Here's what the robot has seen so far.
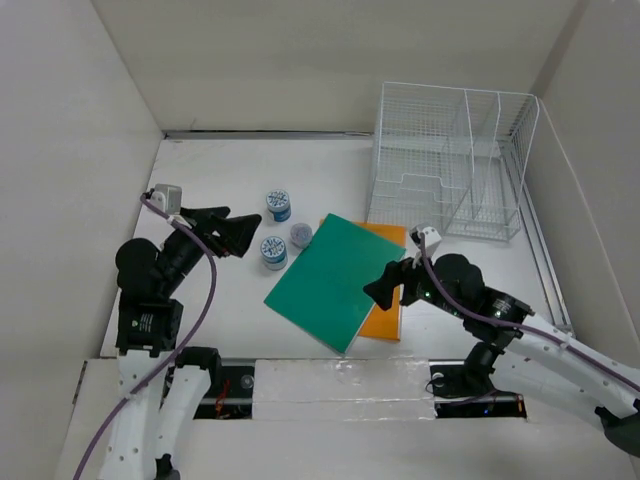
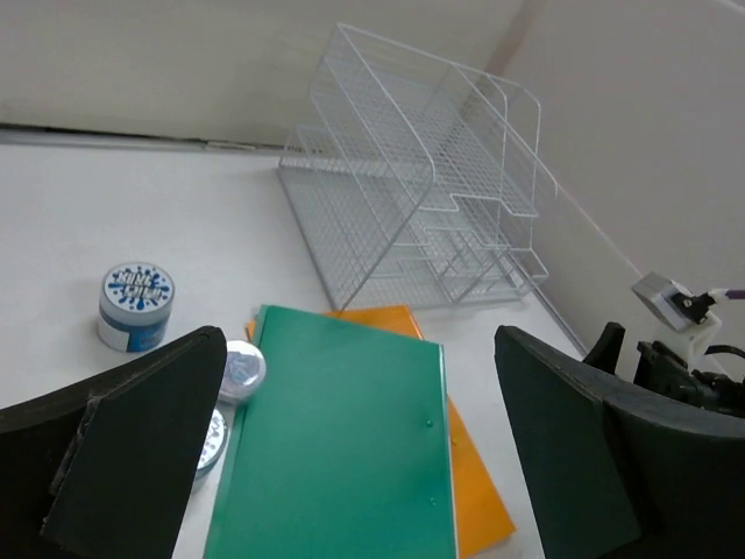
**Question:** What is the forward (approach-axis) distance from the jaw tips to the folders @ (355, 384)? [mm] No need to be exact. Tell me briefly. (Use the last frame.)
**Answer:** 166 mm forward.

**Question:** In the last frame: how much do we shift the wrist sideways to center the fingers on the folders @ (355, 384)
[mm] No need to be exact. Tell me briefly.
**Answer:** Maybe 17 mm left.

